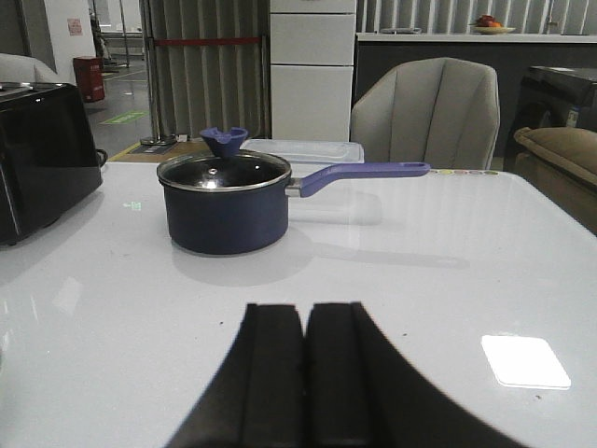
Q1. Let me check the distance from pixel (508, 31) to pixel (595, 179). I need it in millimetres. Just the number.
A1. 2275

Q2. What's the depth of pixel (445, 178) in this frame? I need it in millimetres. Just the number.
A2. 864

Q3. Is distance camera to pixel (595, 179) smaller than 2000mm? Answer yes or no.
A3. Yes.

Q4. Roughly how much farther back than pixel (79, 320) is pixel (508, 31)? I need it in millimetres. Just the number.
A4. 2700

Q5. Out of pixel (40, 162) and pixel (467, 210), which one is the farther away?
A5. pixel (467, 210)

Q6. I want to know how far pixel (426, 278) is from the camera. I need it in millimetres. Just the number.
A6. 527

